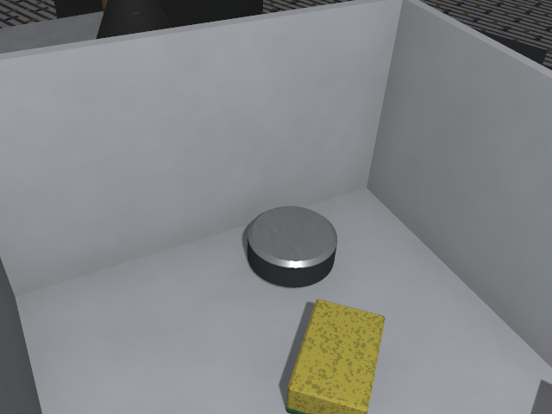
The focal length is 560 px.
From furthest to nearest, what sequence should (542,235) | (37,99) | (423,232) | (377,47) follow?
(423,232), (377,47), (542,235), (37,99)

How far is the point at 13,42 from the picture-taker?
4.888ft

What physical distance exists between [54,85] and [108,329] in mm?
205

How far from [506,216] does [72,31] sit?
142.3 centimetres

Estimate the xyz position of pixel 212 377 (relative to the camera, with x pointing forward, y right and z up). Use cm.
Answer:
(44.4, -5.0, -13.5)

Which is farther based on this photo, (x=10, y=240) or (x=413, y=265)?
(x=413, y=265)

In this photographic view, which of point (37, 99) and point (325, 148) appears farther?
point (325, 148)

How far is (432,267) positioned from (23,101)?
39.0cm

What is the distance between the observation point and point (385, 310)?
50.5 cm

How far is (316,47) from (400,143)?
138 mm

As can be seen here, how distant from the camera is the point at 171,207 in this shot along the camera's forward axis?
1.710ft

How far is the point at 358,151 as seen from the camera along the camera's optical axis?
600 millimetres

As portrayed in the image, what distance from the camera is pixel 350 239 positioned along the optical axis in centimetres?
57.6

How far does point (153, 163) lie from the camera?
18.99 inches

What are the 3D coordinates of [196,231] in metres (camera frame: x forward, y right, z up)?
(0.555, -0.079, -0.024)

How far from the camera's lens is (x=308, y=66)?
50.0 centimetres

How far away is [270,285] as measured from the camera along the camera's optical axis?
1.713ft
